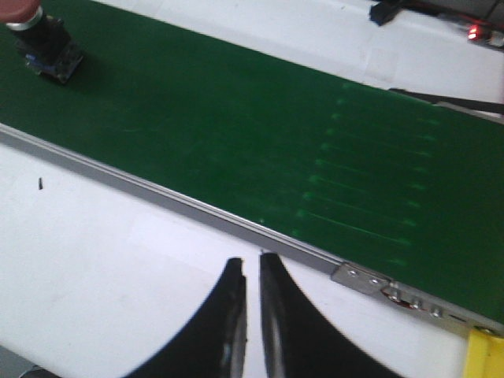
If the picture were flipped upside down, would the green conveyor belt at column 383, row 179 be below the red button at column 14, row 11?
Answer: no
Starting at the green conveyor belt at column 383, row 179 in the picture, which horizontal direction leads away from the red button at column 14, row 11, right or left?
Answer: right
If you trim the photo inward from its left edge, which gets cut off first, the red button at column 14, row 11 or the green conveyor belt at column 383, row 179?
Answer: the red button
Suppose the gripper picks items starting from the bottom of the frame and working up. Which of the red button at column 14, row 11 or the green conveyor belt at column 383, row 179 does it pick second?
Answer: the red button
